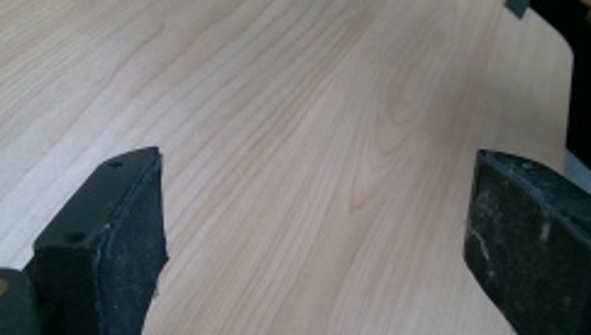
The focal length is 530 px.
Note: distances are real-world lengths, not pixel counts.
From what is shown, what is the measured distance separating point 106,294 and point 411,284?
20.3cm

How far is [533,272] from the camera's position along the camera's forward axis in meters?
0.085

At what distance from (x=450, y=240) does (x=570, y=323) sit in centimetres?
21.4

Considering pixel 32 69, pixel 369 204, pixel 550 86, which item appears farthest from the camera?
pixel 550 86

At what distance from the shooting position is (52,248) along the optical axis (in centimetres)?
6.8

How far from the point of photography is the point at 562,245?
0.255 feet

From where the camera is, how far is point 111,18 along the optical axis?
0.805ft

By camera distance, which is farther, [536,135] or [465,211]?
[536,135]

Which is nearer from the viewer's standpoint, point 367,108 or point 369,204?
point 369,204

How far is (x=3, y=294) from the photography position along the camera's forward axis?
66 millimetres

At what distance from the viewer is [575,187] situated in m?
0.089

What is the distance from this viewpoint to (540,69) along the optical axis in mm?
450

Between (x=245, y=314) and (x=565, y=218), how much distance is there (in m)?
0.146

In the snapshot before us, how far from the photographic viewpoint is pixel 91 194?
8.5cm

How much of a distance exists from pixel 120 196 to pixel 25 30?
17.2 centimetres

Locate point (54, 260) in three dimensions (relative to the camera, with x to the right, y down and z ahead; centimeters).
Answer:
(-3.2, 1.2, 6.9)

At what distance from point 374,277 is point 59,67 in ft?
0.545

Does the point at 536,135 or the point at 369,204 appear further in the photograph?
the point at 536,135

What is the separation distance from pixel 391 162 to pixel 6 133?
191mm

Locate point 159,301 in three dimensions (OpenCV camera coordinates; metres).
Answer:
(-0.049, 0.049, 0.188)

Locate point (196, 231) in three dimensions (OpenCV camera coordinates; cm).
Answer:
(-4.0, 2.6, 21.1)

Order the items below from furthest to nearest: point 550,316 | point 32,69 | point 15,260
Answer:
point 32,69 → point 15,260 → point 550,316

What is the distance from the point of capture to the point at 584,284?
0.239 feet
